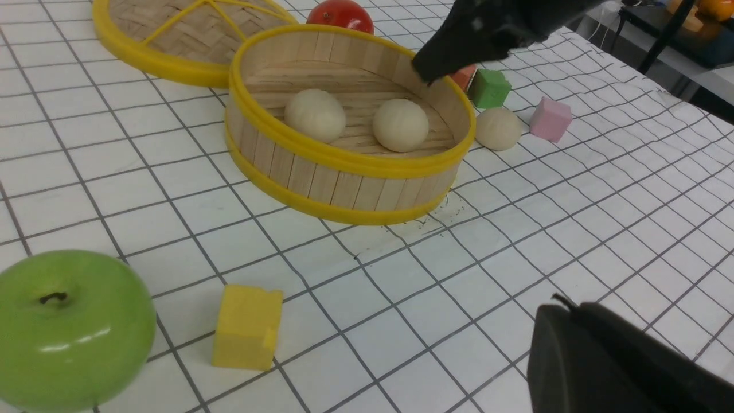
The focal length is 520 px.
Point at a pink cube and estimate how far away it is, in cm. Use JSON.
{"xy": [551, 118], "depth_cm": 60.5}
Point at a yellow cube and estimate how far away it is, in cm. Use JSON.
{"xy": [245, 334], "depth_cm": 28.8}
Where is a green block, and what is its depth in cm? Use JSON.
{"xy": [490, 86], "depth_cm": 62.1}
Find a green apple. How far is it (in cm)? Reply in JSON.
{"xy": [77, 313], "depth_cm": 23.6}
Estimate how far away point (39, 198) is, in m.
0.358
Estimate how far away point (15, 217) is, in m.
0.341
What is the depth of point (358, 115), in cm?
49.7
